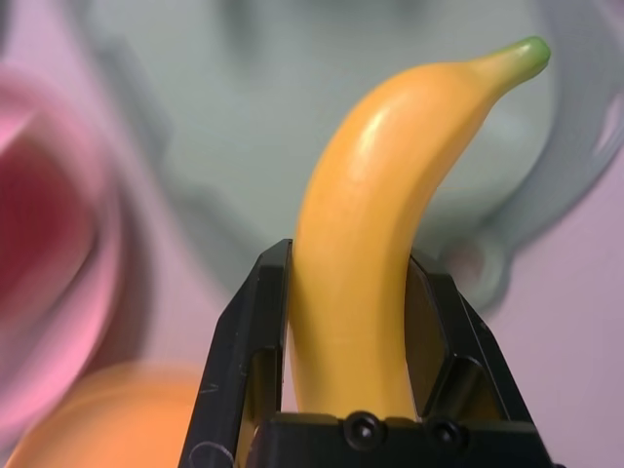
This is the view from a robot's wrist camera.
<question>Work out which of the surface at (14, 314) and the surface at (76, 109) is closer to the camera.</question>
<answer>the surface at (14, 314)</answer>
<question>Work out which of the surface at (78, 58) and the surface at (491, 373) is closer to the camera.</question>
<answer>the surface at (491, 373)</answer>
<question>If I'm looking through this camera, how far away is the surface at (100, 69)?</question>
<answer>22 cm</answer>
<question>Tell me the distance between the camera and the surface at (61, 159).</question>
<answer>21 cm</answer>
